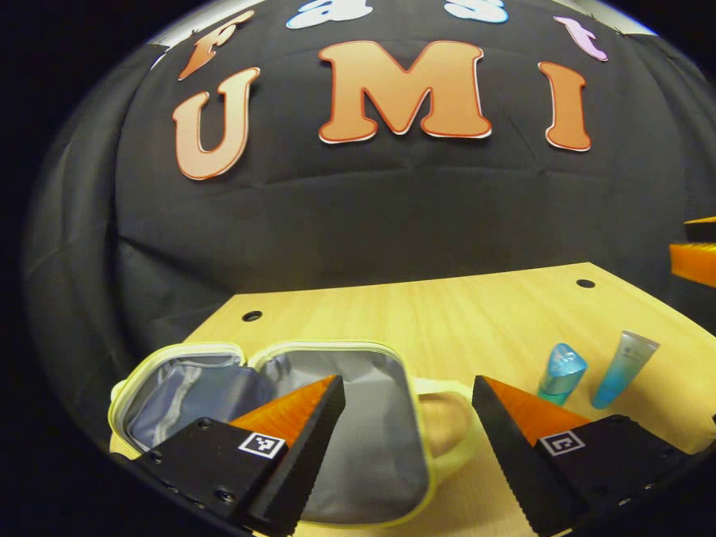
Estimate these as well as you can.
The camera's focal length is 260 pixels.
does the camera sit more than 8 in from pixel column 318, row 103
(a) No (b) Yes
Answer:
b
how far the open suitcase at column 375, row 459 from pixel column 449, row 330
(a) 12.3 in (b) 22.7 in
Answer:
a
Tell me how far it is between pixel column 580, row 348 and pixel column 359, row 430.
(a) 7.1 in (b) 32.9 in (c) 15.3 in
Answer:
c
